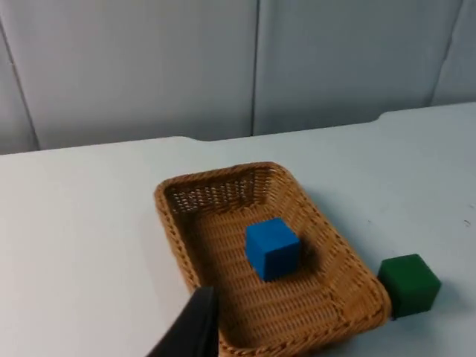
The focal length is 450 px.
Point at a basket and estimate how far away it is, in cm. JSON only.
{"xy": [216, 176], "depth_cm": 64.9}
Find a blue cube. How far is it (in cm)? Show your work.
Position in the image: (273, 249)
Edge pixels: (261, 221), (285, 274)
Apparent span = √((285 − 261)² + (274 − 221)²) = 58 px
Real span ≈ 7.2 cm
Depth = focal length × real span ÷ apparent span = 450 × 7.2 ÷ 58 = 55.9 cm
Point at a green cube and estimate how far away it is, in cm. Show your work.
Position in the image: (408, 284)
Edge pixels: (401, 257), (421, 312)
Apparent span = √((421 − 401)² + (312 − 257)²) = 59 px
Real span ≈ 6.9 cm
Depth = focal length × real span ÷ apparent span = 450 × 6.9 ÷ 59 = 52.6 cm
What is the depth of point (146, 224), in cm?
65.7
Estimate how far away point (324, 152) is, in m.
0.821
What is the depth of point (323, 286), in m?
0.564
